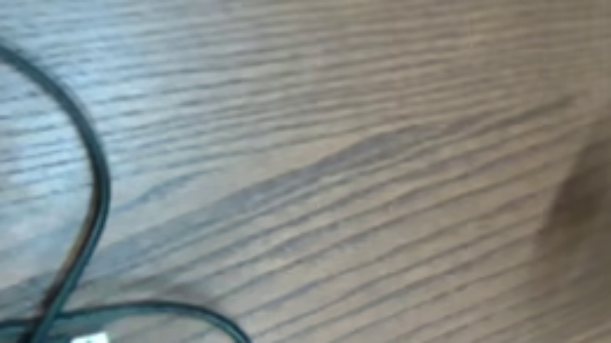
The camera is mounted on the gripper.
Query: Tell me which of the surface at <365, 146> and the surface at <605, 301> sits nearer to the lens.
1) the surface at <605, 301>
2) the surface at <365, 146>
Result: 2) the surface at <365, 146>
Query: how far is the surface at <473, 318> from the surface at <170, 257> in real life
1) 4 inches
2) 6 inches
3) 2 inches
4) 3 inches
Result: 2) 6 inches
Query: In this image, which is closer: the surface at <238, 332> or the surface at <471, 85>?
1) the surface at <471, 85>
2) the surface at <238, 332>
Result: 2) the surface at <238, 332>
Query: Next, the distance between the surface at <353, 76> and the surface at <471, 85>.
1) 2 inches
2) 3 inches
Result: 1) 2 inches
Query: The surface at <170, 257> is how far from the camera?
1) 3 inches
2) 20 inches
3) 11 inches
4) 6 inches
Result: 3) 11 inches
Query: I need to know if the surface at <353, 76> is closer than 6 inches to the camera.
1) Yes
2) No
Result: 2) No
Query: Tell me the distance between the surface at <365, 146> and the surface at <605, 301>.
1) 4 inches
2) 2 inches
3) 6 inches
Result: 3) 6 inches
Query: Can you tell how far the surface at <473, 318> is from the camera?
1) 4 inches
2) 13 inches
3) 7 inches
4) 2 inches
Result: 2) 13 inches
